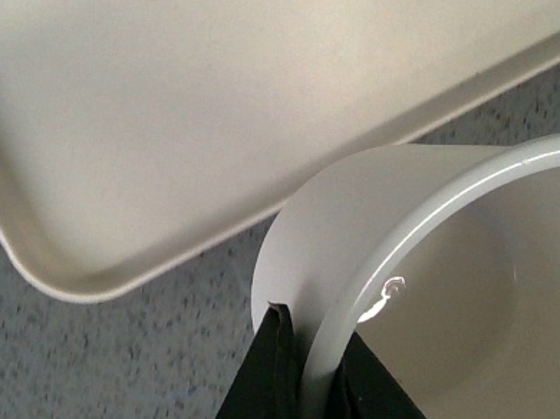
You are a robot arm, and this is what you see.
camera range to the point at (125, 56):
24 centimeters
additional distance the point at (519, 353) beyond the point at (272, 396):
9 centimeters
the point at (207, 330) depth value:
24 centimeters
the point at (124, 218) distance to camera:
23 centimeters
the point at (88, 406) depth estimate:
23 centimeters
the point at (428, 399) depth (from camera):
17 centimeters
